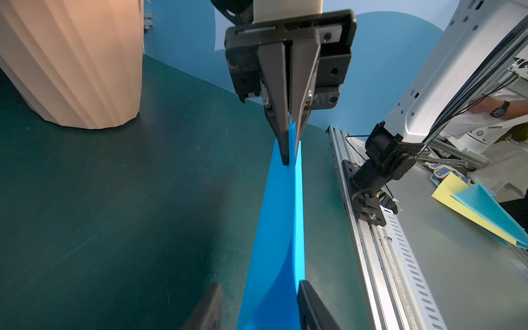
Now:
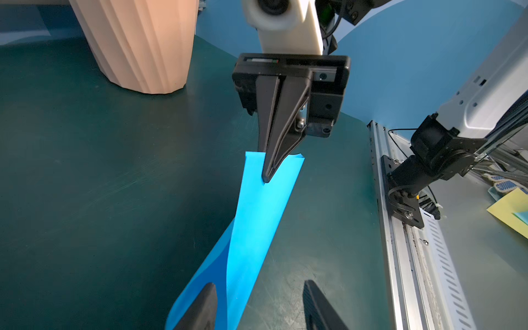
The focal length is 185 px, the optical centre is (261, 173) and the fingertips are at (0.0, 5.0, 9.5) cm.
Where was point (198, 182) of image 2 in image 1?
[166, 224]
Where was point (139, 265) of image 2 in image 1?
out of view
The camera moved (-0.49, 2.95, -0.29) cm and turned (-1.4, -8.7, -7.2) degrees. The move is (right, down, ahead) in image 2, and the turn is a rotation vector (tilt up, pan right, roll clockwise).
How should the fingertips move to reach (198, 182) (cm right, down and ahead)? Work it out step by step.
Same point in image 1: (166, 224)
Lens distortion: small, but non-square pixels can throw off triangulation
Depth by eye: about 25.5 cm
Right of the camera: about -8.6 cm
Down from the camera: about 1.1 cm
From the fingertips = (right, down, depth) - fingertips = (-8.6, 1.1, 25.5) - (0.0, 5.0, 9.5) = (-8.6, -3.9, 16.0) cm
If I closed now, would that point be between the fingertips? no
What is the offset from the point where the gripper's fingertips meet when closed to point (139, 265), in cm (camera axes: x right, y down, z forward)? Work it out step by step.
Same point in image 1: out of view, so can't triangulate
Depth by eye: about 18.0 cm
Right of the camera: about -11.9 cm
Down from the camera: about 8.3 cm
From the fingertips = (right, down, depth) - fingertips = (-11.9, 8.3, 18.0) - (0.0, 5.0, 9.5) = (-11.9, 3.3, 8.5) cm
If I closed now, would that point be between the fingertips? no
